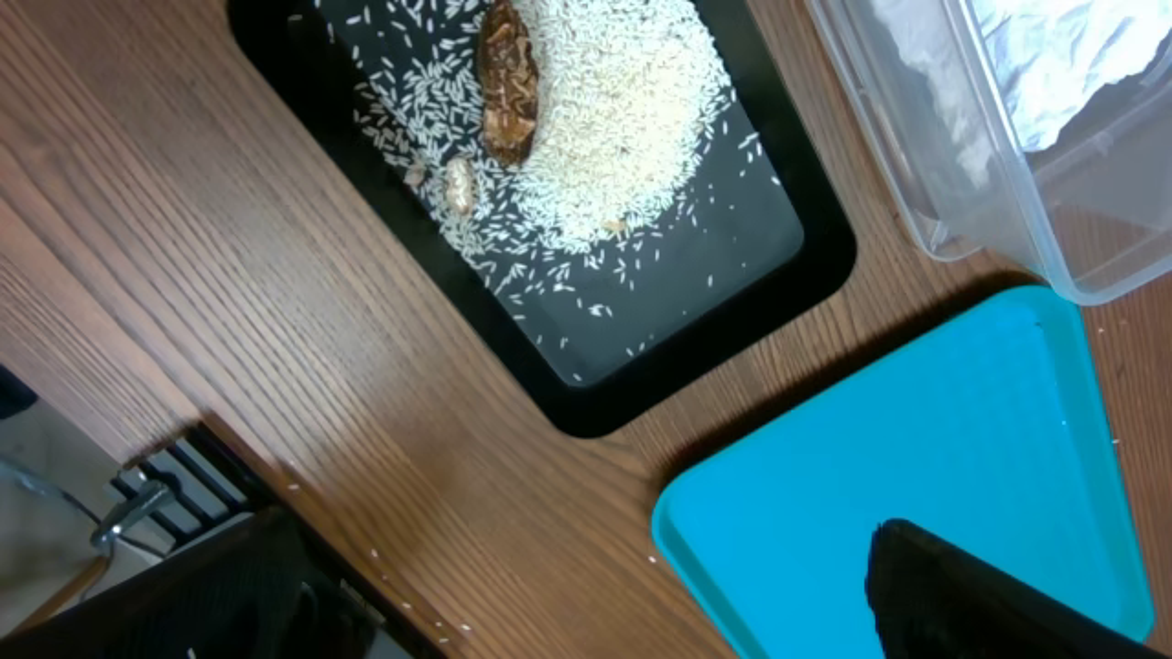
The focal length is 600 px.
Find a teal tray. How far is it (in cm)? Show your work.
Position in the image: (954, 442)
Opposite edges: (672, 564), (1115, 455)
Size in pixels = sqrt((1115 - 672)^2 + (564 - 455)^2) = 456 px
Real size: about 32.7 cm
Distance from the camera = focal length * real size / size in pixels = 600 * 32.7 / 456 = 43.0 cm
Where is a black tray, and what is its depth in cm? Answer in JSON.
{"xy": [775, 253], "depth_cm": 33.9}
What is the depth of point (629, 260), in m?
0.33
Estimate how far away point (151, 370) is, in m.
0.32
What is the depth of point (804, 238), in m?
0.33
